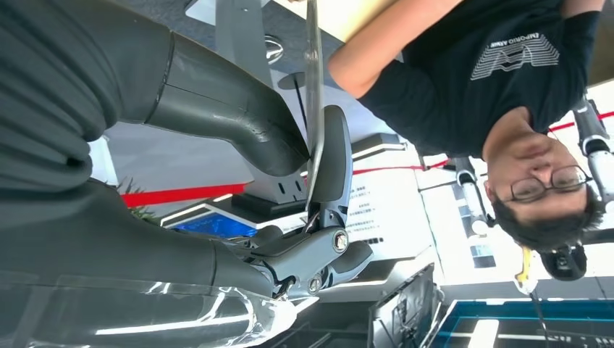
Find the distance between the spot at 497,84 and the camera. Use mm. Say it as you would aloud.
Seven hundred seventy-two millimetres
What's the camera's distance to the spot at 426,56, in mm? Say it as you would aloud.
Eight hundred eight millimetres
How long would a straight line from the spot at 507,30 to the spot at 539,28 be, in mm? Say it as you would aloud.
Seventy-five millimetres
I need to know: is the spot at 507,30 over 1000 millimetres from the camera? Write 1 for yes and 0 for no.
0
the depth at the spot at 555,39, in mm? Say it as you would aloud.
Seven hundred sixty-two millimetres
